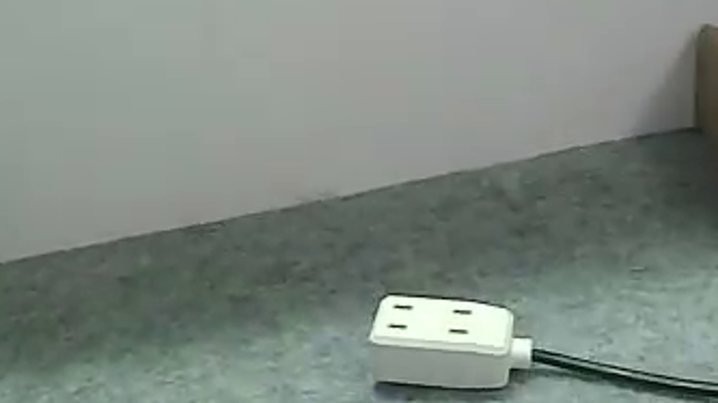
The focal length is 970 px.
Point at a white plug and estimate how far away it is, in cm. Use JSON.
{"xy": [438, 343], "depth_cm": 33.5}
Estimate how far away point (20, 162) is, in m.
0.443
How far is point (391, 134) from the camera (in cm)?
46.5
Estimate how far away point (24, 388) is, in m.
0.381
